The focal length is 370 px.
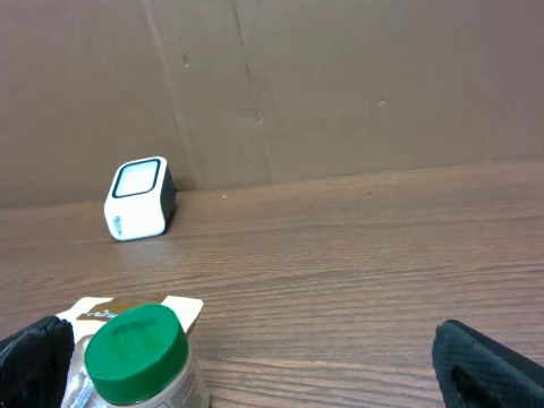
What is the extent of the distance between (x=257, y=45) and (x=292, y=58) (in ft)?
0.189

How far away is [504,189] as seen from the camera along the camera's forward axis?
0.497 meters

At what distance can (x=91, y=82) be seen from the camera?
0.647m

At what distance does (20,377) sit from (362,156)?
0.593 metres

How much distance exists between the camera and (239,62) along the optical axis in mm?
580

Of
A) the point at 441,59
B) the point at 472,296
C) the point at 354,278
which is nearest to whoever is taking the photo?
the point at 472,296

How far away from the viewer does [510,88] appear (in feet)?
1.733

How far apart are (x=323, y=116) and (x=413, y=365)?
1.342 feet

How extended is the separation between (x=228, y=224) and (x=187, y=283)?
13.5cm

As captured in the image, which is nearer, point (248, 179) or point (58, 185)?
point (248, 179)

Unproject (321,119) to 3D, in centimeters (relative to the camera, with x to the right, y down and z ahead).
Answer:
(8.0, -13.7, 60.0)

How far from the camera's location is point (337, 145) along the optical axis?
0.616m

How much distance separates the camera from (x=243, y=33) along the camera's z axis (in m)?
0.558

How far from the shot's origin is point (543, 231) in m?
0.405

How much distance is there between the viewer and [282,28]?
545 millimetres

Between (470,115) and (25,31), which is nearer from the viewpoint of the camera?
(470,115)

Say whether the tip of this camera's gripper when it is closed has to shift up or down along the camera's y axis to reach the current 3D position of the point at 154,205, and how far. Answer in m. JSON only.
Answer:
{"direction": "up", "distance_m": 0.032}

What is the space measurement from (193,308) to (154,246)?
17.4 centimetres

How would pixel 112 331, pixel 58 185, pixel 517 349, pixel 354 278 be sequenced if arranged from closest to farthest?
pixel 112 331, pixel 517 349, pixel 354 278, pixel 58 185

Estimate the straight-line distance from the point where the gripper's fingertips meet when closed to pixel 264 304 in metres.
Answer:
0.296

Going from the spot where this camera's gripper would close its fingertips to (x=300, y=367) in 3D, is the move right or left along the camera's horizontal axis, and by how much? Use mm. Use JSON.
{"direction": "right", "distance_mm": 27}

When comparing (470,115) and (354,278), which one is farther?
(470,115)

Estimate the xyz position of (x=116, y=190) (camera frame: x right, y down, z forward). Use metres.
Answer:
(-0.245, -0.020, 0.569)

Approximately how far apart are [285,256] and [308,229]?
0.216 feet

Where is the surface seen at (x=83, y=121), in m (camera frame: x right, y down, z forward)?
(-0.363, -0.158, 0.692)

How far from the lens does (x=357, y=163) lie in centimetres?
62.5

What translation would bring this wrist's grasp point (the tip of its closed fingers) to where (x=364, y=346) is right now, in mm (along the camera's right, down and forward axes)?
(81, 86, 219)
